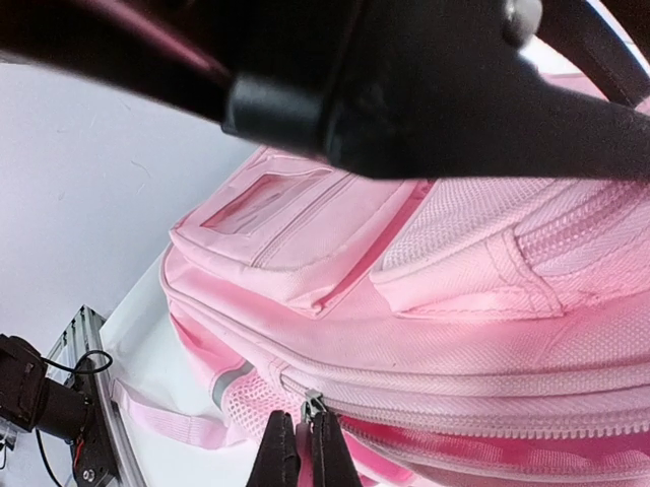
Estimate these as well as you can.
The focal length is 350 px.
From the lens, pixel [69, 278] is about 43.2cm away.
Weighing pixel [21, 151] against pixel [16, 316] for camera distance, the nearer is pixel [21, 151].
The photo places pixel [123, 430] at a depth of 29.8cm.
